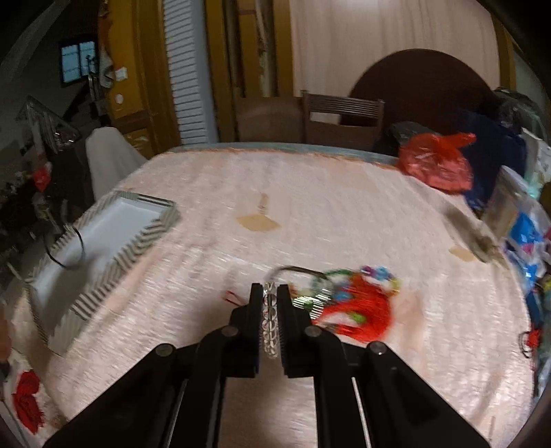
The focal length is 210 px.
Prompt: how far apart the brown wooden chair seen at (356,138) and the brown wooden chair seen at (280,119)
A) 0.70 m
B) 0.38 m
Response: B

